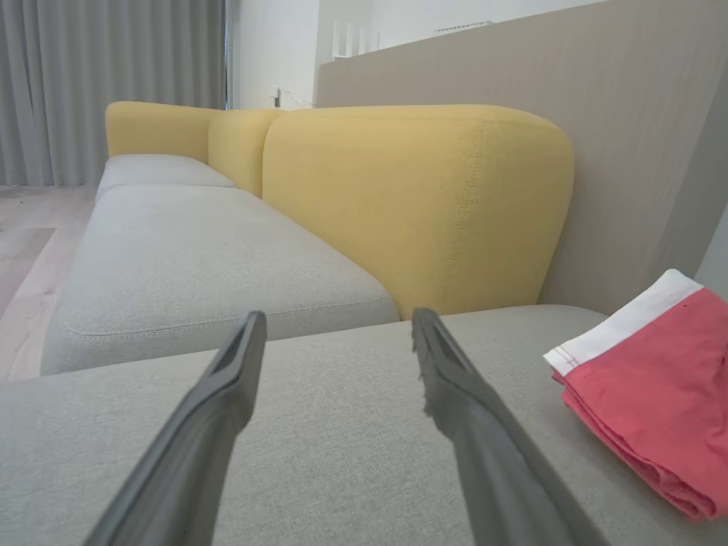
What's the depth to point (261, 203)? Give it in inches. 48.7 in
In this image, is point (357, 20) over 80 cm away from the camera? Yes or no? yes
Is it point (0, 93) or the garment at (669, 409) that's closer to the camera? the garment at (669, 409)
